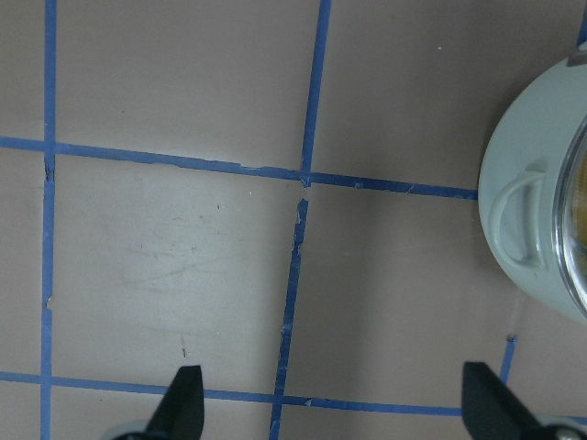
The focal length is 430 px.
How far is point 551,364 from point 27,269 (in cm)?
55.1

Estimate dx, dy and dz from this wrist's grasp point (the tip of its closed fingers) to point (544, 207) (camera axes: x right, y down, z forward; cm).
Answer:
(16.1, -6.7, 13.6)

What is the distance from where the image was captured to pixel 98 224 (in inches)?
16.08

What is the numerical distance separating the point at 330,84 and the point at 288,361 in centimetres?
28.1

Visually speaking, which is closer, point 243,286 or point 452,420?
point 243,286

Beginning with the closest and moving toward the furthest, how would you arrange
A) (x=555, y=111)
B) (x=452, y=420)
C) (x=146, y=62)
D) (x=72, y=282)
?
(x=555, y=111), (x=146, y=62), (x=72, y=282), (x=452, y=420)

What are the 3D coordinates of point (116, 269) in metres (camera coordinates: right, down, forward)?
(-0.177, 0.047, 0.418)

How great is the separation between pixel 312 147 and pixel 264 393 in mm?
262

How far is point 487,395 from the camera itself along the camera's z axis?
0.413 ft

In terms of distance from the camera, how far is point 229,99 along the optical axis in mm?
391

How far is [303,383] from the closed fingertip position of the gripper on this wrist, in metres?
0.312

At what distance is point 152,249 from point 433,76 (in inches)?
12.34

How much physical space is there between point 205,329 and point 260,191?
0.502 feet

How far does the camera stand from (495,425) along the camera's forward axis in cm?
12.1

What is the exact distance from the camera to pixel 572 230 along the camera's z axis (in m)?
0.289

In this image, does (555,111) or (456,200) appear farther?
(456,200)

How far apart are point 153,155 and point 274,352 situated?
23.1 cm

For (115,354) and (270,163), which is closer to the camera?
(270,163)

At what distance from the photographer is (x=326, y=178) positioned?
0.409m

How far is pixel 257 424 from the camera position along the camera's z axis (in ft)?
1.499

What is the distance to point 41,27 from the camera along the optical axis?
1.224 ft

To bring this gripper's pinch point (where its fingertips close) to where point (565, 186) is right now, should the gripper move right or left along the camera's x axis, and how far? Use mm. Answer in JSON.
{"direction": "right", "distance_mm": 169}

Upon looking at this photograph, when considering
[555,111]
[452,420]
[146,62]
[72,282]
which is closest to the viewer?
[555,111]

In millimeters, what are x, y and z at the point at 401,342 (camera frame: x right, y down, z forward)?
(110, 127, 446)

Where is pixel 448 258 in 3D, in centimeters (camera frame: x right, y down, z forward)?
(15.4, 3.8, 43.0)

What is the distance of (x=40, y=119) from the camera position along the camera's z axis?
38.8 cm

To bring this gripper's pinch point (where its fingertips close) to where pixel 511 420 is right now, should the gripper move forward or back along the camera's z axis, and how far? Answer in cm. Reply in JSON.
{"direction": "back", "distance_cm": 4.8}
